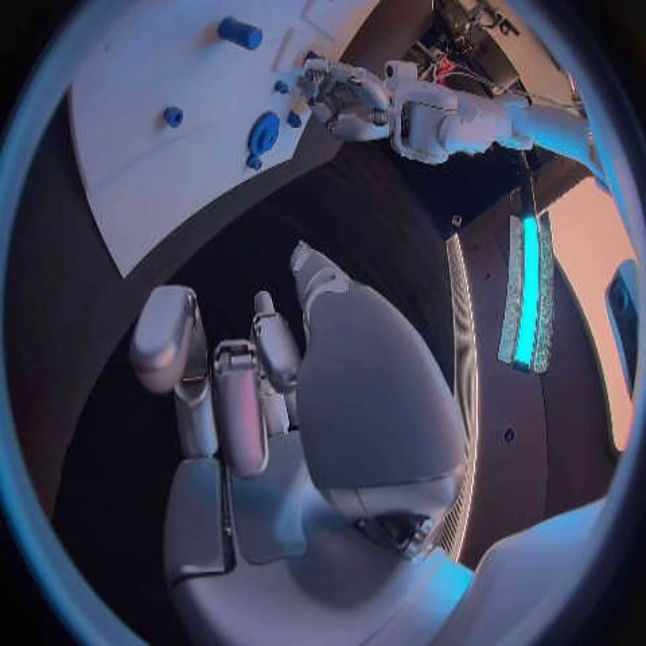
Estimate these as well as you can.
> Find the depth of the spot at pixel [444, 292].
165.9 cm
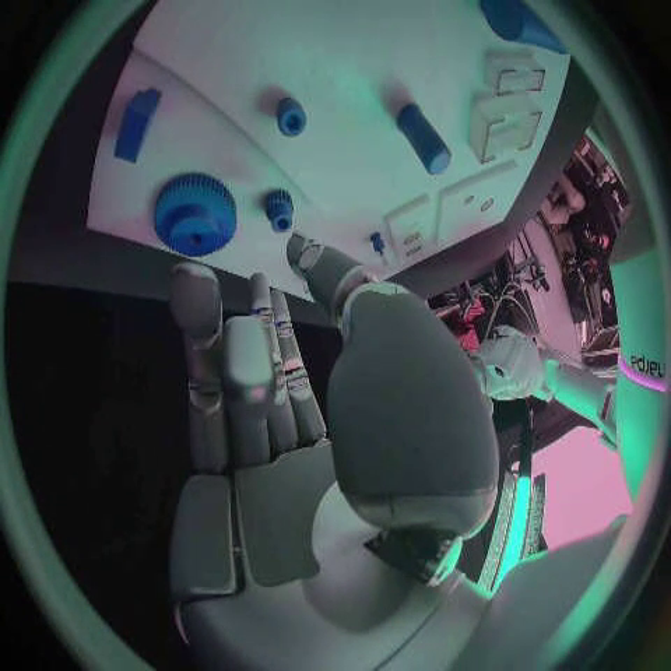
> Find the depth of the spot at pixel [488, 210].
19.8 cm
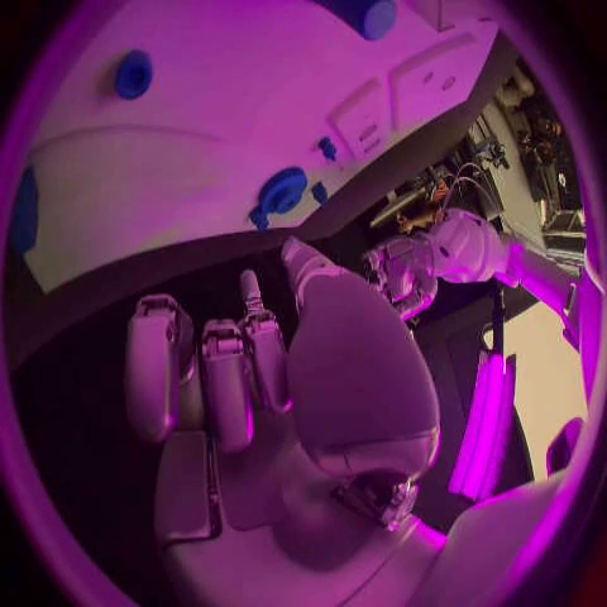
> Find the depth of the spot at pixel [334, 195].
31.4 cm
